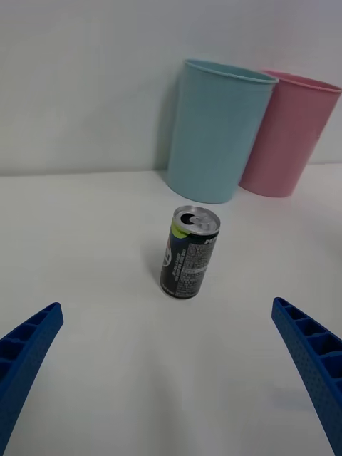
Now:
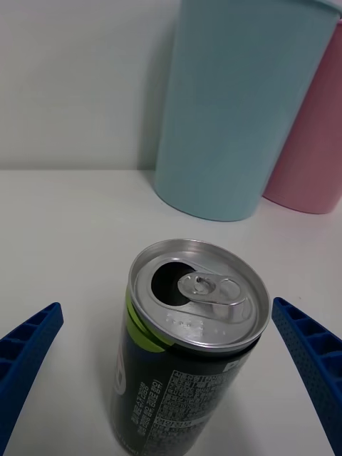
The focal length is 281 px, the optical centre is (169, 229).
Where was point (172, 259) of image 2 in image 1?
[187, 212]
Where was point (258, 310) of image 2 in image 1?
[216, 226]
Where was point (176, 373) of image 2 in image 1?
[190, 244]
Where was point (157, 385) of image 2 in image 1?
[184, 252]
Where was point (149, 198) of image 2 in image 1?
[164, 190]
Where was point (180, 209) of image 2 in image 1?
[184, 196]
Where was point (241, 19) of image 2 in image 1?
[217, 89]
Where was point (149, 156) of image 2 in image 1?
[161, 161]
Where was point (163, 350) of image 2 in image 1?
[186, 236]
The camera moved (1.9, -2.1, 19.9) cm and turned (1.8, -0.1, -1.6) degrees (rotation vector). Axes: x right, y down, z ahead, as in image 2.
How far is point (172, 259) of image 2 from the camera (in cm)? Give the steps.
Match in image 1: (187, 212)
Lens distortion: small
Corrected for the turn = (187, 212) rotated by (-1.8, 0.1, 1.6) degrees = (188, 221)
Disparity in y = 221 - 259 = -38 px
Pixels from centre = 221 - 229 = -8 px
Depth = (focal length * move down - pixels from centre * move ahead) / disparity = (281 * (-2.1) - (-8) * 19.9) / (-38) = (-590.1 - (-159.2)) / (-38) = -430.9 / (-38) = 11.3 cm
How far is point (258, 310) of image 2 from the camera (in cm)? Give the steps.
Match in image 1: (216, 226)
Lens distortion: small
Corrected for the turn = (216, 226) rotated by (-1.8, 0.1, 1.6) degrees = (216, 236)
Disparity in y = 236 - 310 = -74 px
Pixels from centre = 236 - 229 = 7 px
Depth = (focal length * move down - pixels from centre * move ahead) / disparity = (281 * (-2.1) - 7 * 19.9) / (-74) = (-590.1 - 139.3) / (-74) = -729.4 / (-74) = 9.9 cm
